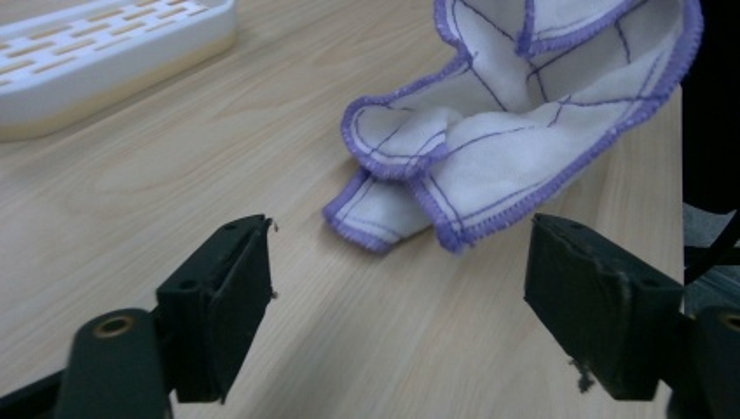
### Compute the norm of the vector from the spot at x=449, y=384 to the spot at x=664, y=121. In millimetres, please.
I get 307 millimetres.

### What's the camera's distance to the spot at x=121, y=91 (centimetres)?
It's about 19.5 centimetres away.

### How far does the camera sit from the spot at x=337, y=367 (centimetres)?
It's about 13.9 centimetres away.

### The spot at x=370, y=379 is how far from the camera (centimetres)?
Close to 13.9 centimetres.

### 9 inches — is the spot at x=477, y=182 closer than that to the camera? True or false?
true

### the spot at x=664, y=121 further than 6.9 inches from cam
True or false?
true

